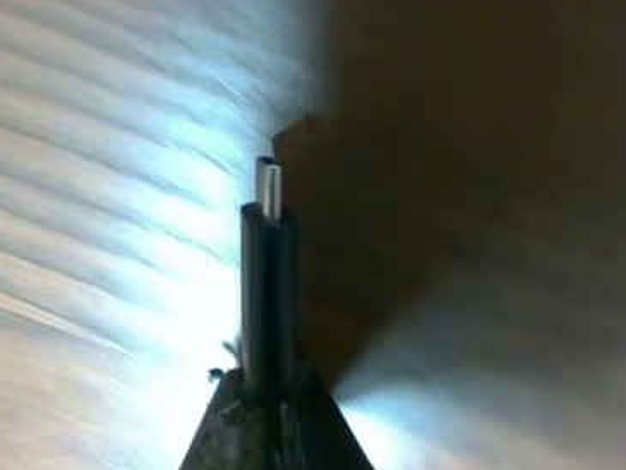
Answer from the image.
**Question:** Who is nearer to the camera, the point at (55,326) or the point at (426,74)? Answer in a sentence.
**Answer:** The closer one is the point at (426,74).

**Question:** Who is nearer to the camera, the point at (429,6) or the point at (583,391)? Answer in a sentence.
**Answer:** The closer one is the point at (429,6).

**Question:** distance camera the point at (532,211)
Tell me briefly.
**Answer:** 76 mm or so.

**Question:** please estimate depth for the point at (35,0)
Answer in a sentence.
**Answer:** The camera is 72 mm from the point at (35,0).

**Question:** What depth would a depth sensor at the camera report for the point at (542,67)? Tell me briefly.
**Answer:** About 67 mm.

